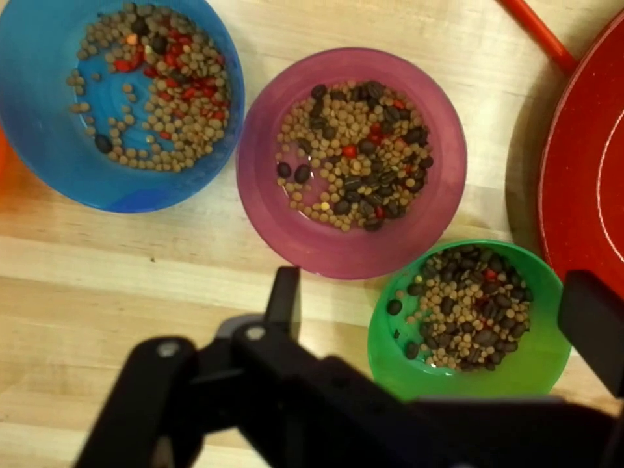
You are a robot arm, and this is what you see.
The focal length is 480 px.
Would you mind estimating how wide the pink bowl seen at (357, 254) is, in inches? It measures about 4.8in.
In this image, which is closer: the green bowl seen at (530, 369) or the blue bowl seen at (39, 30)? The blue bowl, it seems.
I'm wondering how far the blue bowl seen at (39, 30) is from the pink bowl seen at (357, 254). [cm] Estimated: 20.5cm.
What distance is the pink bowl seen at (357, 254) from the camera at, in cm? Around 28.3cm.
